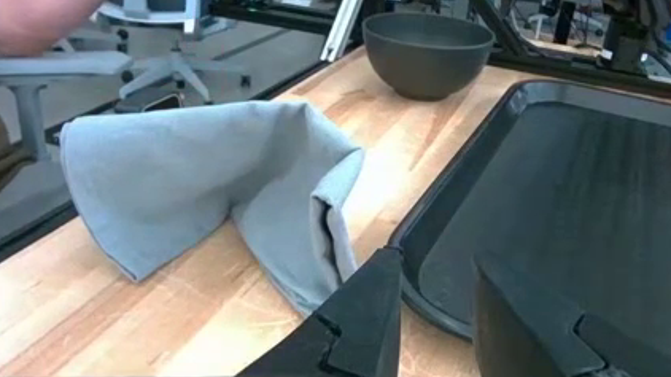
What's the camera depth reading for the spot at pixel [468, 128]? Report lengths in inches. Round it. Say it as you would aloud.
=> twenty-one inches
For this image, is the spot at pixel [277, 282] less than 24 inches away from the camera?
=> yep
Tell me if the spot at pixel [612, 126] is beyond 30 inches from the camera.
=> nope
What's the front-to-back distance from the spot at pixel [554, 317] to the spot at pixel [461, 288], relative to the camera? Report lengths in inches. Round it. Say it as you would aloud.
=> nine inches
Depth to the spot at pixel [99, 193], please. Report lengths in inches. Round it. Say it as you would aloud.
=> twelve inches
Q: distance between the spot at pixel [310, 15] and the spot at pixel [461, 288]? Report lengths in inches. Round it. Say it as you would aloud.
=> twenty-five inches
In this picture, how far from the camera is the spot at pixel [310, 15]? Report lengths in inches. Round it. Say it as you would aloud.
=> thirty-three inches
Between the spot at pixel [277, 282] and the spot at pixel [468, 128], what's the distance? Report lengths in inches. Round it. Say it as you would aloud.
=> twelve inches
